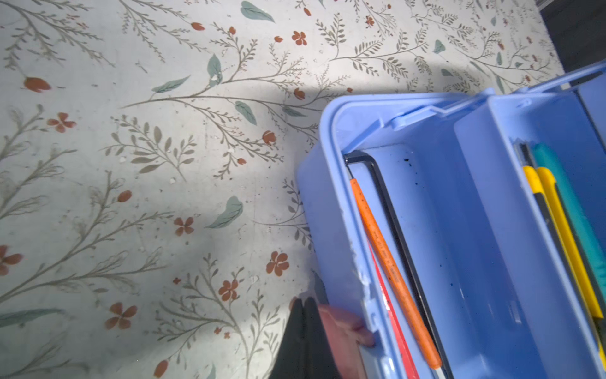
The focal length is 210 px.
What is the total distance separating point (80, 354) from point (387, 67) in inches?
13.23

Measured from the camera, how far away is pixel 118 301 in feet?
0.400

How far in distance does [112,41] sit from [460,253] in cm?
33.3

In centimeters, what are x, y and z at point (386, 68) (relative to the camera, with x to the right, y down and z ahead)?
(9.7, -13.2, 25.0)

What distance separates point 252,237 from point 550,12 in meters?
0.856

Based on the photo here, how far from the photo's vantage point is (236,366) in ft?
0.441

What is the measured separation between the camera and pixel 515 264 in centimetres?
13.4

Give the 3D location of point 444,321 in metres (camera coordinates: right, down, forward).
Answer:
(0.128, 0.112, 0.194)

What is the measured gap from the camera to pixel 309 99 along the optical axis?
0.201 meters

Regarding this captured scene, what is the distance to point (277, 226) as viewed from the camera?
6.44 inches

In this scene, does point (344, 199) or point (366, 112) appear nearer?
point (344, 199)

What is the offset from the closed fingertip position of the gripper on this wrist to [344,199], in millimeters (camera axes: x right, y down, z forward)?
(21, -46, 9)

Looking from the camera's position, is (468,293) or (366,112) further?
(468,293)

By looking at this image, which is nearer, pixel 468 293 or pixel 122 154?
pixel 122 154

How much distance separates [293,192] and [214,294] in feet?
0.286

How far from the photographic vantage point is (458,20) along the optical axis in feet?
1.105

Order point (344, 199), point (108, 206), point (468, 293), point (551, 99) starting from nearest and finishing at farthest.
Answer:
point (344, 199)
point (108, 206)
point (551, 99)
point (468, 293)

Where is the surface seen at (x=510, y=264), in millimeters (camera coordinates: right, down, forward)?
(133, 45, 137)

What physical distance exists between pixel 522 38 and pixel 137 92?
0.634 m

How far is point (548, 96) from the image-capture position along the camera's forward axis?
0.537 ft

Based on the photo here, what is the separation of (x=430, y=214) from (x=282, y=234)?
155mm

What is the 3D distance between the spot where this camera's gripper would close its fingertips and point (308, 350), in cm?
2.8

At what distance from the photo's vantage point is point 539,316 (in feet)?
0.422

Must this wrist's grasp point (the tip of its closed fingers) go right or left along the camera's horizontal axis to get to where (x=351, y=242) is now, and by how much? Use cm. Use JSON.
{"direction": "right", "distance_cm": 2.3}

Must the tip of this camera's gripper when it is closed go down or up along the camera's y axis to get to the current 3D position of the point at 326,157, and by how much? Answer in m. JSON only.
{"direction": "up", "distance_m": 0.066}

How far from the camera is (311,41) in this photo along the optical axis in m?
0.219

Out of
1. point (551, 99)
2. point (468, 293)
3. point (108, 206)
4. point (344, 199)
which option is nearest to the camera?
point (344, 199)
